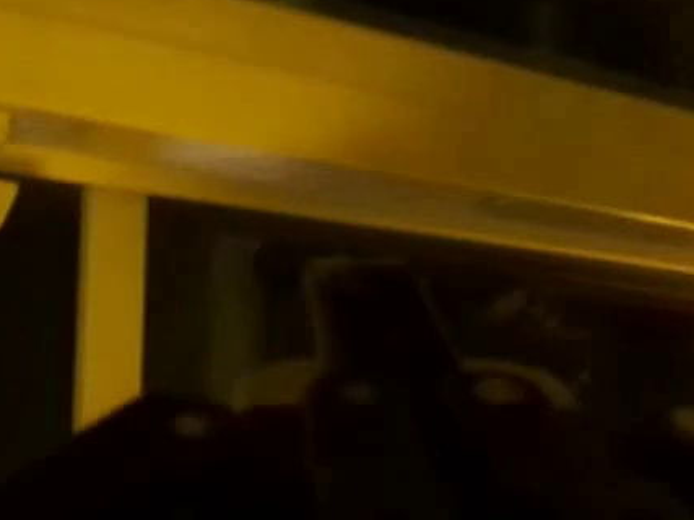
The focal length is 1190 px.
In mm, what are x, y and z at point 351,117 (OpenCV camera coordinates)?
(1, -31, 265)

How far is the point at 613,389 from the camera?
41.7 cm

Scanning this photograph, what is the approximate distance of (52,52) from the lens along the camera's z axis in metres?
0.218

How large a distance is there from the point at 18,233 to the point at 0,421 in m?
0.042

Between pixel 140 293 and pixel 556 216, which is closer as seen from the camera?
pixel 140 293

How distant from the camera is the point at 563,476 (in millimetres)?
112

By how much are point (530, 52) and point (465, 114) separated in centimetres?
5.6

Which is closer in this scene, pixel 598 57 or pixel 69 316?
pixel 69 316

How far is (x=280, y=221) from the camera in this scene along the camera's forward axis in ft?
1.004

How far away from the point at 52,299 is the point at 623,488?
0.588ft

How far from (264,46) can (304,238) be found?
0.075 m

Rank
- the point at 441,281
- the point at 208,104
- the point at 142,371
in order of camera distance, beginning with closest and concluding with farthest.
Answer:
the point at 208,104
the point at 142,371
the point at 441,281

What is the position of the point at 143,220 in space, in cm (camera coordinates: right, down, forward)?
(-4.8, -0.9, 27.8)

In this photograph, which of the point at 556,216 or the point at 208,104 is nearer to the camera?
the point at 208,104

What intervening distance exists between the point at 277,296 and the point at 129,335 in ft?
0.157

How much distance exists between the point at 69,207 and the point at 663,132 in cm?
16.4

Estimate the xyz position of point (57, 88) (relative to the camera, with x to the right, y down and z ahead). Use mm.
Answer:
(-54, -32, 218)

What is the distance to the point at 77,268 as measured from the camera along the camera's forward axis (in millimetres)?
268

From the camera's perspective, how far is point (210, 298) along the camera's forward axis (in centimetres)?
29.4

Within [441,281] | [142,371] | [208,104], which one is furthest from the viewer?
[441,281]

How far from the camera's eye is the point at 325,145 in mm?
260

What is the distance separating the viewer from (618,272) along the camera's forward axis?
0.403 m

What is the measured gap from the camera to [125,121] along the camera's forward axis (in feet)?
0.748
